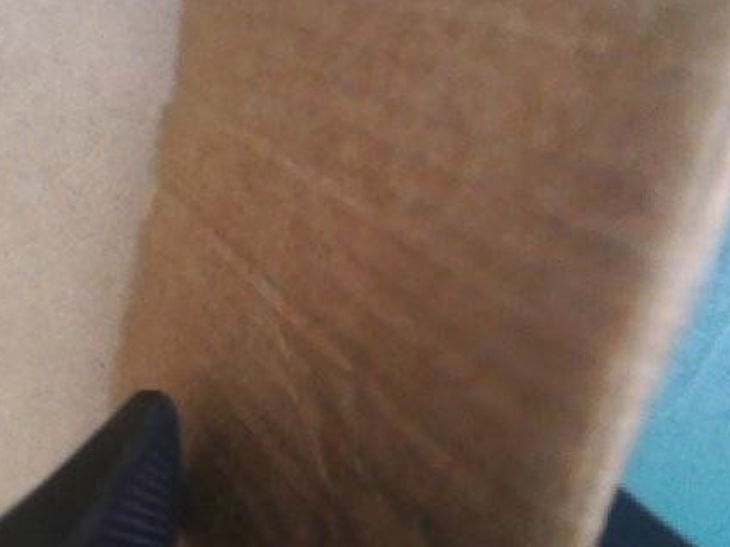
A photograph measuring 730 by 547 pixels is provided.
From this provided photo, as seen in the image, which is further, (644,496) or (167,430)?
(644,496)

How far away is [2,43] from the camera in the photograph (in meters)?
0.17

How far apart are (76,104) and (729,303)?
134mm

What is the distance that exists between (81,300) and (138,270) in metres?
0.02

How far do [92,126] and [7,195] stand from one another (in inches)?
0.95

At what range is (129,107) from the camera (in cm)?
16.9

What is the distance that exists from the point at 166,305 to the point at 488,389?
0.08 metres

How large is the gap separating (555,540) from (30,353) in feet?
0.43

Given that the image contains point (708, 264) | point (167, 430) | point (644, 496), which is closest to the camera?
point (167, 430)

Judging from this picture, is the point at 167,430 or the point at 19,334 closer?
the point at 167,430

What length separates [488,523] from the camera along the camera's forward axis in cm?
9.9

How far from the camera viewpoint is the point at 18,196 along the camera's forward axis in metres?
0.17

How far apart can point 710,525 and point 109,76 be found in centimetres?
15.2

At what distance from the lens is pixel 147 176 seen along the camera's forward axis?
172 millimetres

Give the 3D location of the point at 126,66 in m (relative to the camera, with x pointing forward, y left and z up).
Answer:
(0.167, 0.048, 0.041)

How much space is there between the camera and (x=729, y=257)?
0.17 meters

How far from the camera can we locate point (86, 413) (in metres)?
0.19

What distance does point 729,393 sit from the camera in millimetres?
173

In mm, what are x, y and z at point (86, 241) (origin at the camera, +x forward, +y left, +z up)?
(176, 58, 7)

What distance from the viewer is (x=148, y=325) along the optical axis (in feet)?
0.56

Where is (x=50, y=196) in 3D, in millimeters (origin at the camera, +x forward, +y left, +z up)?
(175, 66, 16)

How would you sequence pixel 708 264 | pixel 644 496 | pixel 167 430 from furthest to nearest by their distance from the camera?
1. pixel 644 496
2. pixel 708 264
3. pixel 167 430

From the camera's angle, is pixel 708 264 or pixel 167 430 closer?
pixel 167 430
